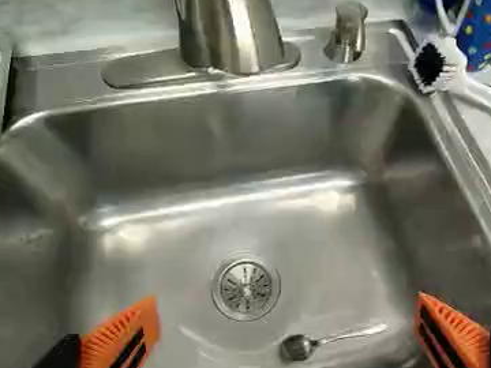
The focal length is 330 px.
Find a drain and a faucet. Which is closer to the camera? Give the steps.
Drain: at (246, 289), depth ≈ 53.2 cm
Faucet: at (222, 4), depth ≈ 19.3 cm
Depths: 19.3 < 53.2
Closer to the camera: faucet
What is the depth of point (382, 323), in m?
0.504
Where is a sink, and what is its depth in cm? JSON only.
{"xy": [340, 207], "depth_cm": 59.1}
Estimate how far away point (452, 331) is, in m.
0.142
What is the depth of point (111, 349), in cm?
13.6
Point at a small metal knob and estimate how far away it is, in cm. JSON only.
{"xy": [348, 30], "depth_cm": 41.7}
